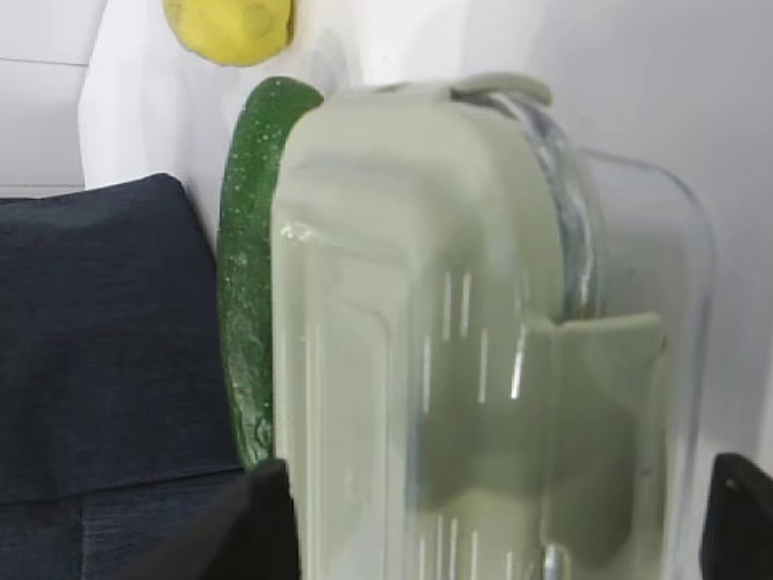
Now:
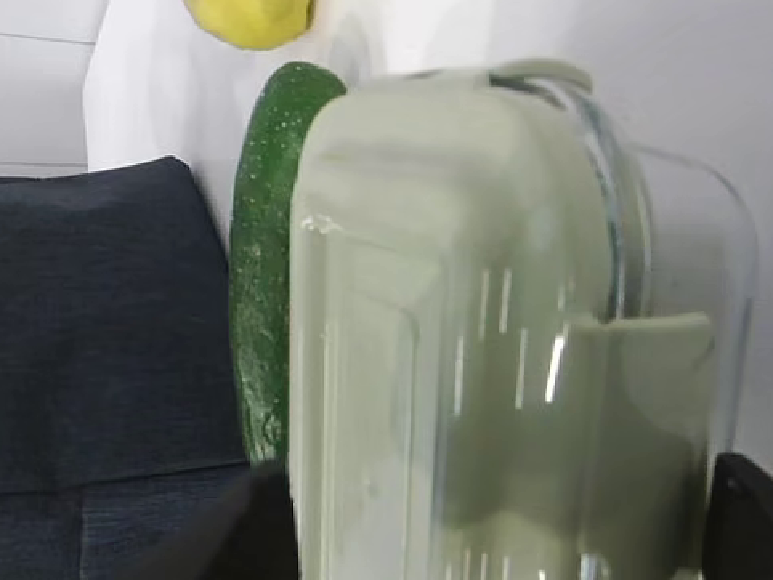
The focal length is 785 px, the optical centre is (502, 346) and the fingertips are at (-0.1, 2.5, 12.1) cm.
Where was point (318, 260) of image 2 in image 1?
[297, 267]
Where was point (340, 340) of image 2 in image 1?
[320, 343]
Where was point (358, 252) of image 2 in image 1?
[333, 259]
